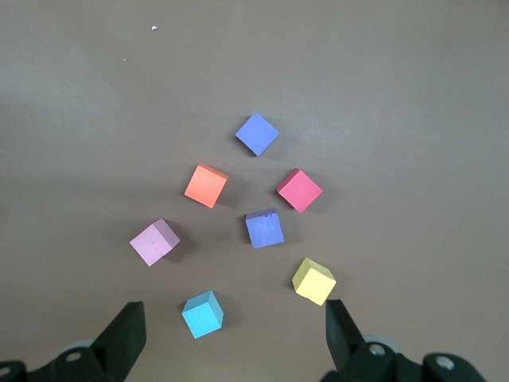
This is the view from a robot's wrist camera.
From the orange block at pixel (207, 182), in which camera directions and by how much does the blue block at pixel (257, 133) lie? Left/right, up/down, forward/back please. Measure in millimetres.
92 to the right, 90 up, 10 back
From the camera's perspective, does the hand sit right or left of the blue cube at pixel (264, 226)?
left
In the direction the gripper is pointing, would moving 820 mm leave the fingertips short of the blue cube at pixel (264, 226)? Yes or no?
no
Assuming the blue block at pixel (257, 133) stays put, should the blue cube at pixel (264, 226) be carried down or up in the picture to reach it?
up
